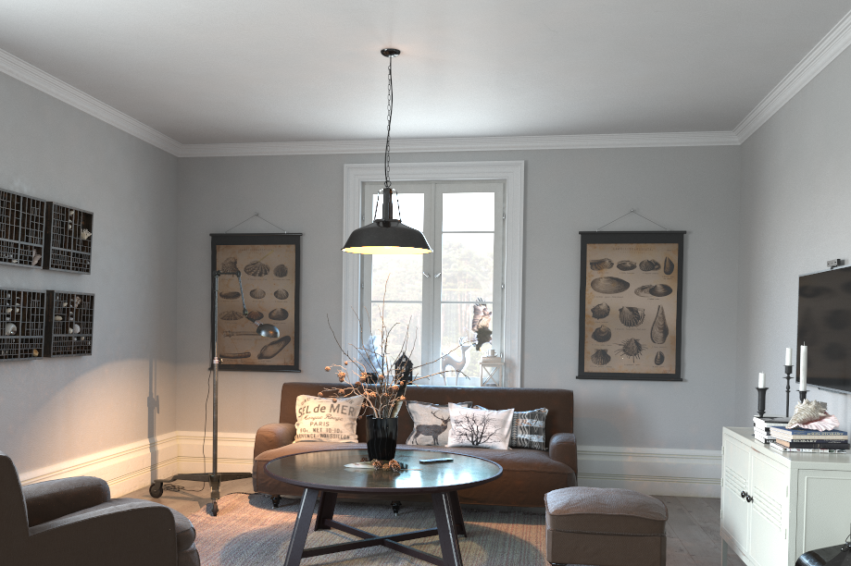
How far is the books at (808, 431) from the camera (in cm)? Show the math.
Endpoints: (769, 431), (847, 433)
Physical span ≈ 32.8 cm
Span in pixels = √((847 − 769)² + (433 − 431)²) = 78 px
Focal length ≈ 820 px
Depth = focal length × physical span / span in pixels = 820 × 32.8 / 78 = 344.8 cm
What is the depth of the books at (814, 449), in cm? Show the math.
Endpoints: (769, 445), (849, 448)
Physical span ≈ 33.7 cm
Span in pixels = √((849 − 769)² + (448 − 445)²) = 80 px
Depth = focal length × physical span / span in pixels = 820 × 33.7 / 80 = 345.4 cm
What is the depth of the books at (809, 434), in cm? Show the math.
Endpoints: (770, 434), (848, 437)
Physical span ≈ 32.5 cm
Span in pixels = √((848 − 770)² + (437 − 434)²) = 78 px
Depth = focal length × physical span / span in pixels = 820 × 32.5 / 78 = 341.7 cm
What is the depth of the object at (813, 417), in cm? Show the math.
Endpoints: (788, 421), (838, 425)
Physical span ≈ 21.2 cm
Span in pixels = √((838 − 788)² + (425 − 421)²) = 50 px
Depth = focal length × physical span / span in pixels = 820 × 21.2 / 50 = 347.7 cm
